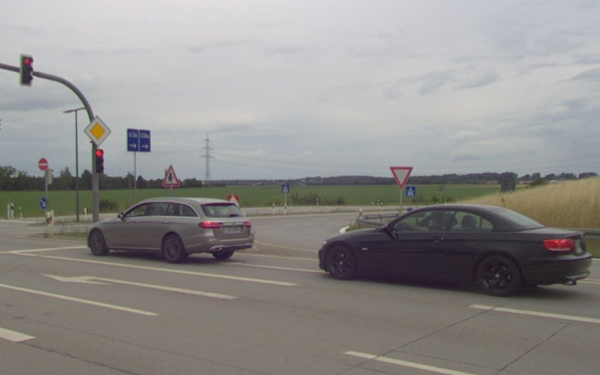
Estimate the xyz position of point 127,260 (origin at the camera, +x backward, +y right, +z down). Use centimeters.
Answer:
(-1431, -429, 176)

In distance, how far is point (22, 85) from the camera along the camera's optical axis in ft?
63.4

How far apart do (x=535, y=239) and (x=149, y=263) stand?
27.7 feet

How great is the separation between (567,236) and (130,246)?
31.4 ft

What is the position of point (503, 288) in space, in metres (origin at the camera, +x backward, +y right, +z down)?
(-9.24, 3.02, 1.47)

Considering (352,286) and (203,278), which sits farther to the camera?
(203,278)

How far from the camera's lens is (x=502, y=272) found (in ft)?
30.1

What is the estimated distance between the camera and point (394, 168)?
91.8ft

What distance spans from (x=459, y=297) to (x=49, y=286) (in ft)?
22.0

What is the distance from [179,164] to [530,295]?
18336mm

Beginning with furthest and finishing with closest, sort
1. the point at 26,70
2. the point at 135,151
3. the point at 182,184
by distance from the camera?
the point at 182,184
the point at 135,151
the point at 26,70

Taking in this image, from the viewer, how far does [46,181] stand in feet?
114

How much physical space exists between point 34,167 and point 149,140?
1412 cm

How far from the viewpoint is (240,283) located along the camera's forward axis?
10141 millimetres

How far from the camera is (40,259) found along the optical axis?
1428 centimetres

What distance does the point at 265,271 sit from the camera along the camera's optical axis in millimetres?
12122

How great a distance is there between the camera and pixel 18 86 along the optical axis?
63.0ft

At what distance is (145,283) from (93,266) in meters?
3.08

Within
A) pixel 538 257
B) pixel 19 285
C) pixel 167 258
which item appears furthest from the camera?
pixel 167 258

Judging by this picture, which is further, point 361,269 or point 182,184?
point 182,184

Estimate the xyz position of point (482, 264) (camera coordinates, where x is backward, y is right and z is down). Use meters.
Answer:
(-9.37, 2.75, 1.15)

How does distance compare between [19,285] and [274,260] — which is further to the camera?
[274,260]

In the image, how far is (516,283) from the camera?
9.13 m
